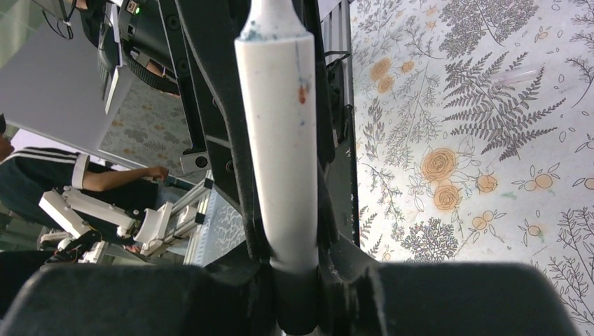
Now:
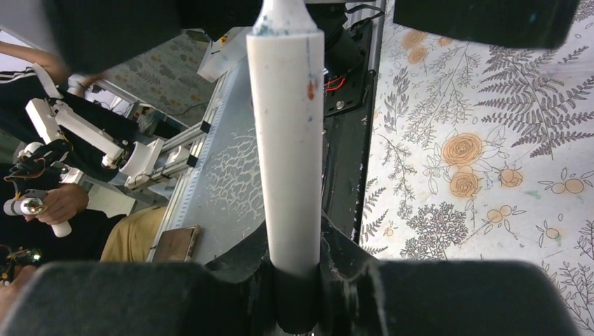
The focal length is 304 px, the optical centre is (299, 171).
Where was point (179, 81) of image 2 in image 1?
[183, 144]
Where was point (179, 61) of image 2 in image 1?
[181, 125]
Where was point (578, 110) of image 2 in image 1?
[532, 110]
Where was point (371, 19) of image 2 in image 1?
[341, 60]
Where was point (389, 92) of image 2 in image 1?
[366, 123]
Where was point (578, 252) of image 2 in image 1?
[561, 245]
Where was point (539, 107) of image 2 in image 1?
[498, 113]
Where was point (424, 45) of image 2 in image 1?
[389, 75]
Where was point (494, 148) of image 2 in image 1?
[466, 157]
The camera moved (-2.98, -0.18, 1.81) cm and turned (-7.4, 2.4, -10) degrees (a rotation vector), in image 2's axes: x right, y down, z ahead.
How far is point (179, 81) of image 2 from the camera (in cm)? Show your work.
In image 1: (183, 144)
Lens distortion: small
Without the rotation = (183, 144) rotated by (7.4, -2.4, 10) degrees = (175, 81)
Parallax in x = 175 - 179 = -4 px, too small to triangulate
Depth by eye ~ 227.1 cm
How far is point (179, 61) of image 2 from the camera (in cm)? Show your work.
In image 1: (181, 125)
Lens distortion: small
Without the rotation = (181, 125) rotated by (7.4, -2.4, 10) degrees = (176, 61)
Parallax in x = 176 - 179 = -3 px, too small to triangulate
Depth by eye ~ 230.3 cm
